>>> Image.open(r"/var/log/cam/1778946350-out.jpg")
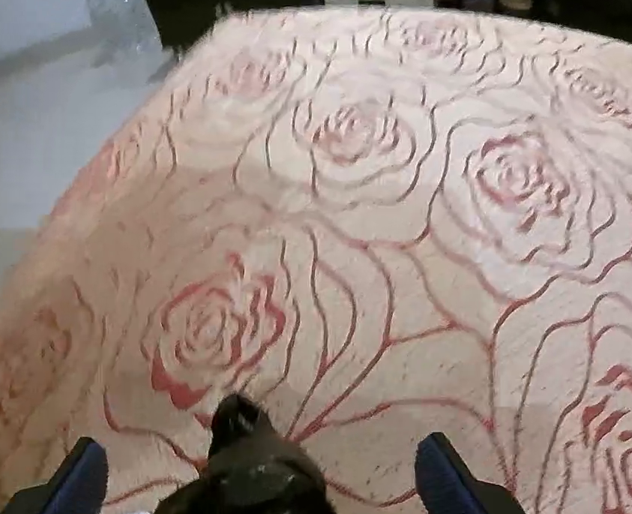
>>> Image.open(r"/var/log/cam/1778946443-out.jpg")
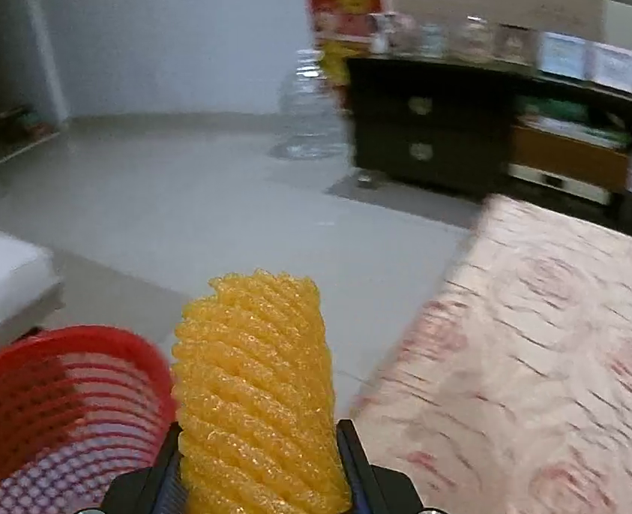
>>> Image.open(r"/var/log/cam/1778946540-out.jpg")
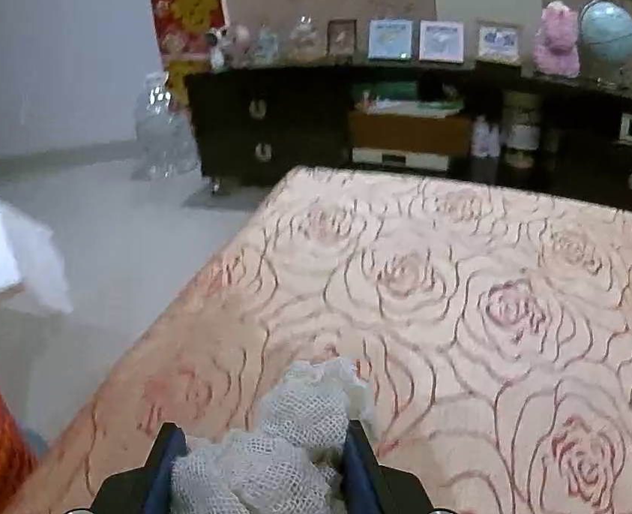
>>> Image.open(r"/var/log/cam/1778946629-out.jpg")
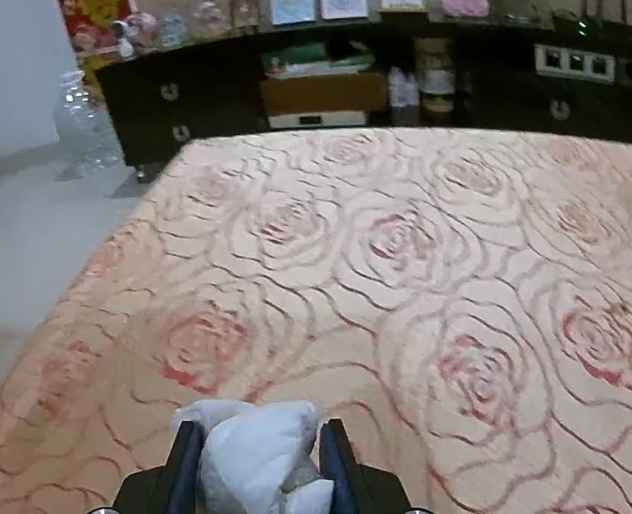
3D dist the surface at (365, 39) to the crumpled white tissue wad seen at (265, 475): 137.6 cm
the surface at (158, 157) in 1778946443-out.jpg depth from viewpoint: 207.7 cm
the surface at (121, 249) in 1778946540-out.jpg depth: 132.7 cm
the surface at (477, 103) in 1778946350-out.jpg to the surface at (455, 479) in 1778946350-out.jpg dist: 24.1 cm
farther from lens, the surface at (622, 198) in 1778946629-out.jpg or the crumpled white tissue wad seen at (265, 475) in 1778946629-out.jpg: The surface at (622, 198) in 1778946629-out.jpg
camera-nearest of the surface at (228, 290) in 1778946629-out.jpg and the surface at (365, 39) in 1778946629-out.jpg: The surface at (228, 290) in 1778946629-out.jpg
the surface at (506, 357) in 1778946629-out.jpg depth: 24.9 cm
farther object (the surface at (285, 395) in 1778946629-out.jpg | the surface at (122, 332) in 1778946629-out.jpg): The surface at (122, 332) in 1778946629-out.jpg
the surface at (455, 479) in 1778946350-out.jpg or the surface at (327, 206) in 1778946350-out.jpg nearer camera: The surface at (455, 479) in 1778946350-out.jpg
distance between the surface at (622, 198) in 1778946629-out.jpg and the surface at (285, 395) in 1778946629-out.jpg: 37.9 cm
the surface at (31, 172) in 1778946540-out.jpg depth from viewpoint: 223.6 cm
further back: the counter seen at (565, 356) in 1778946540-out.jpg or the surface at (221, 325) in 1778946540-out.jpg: The surface at (221, 325) in 1778946540-out.jpg
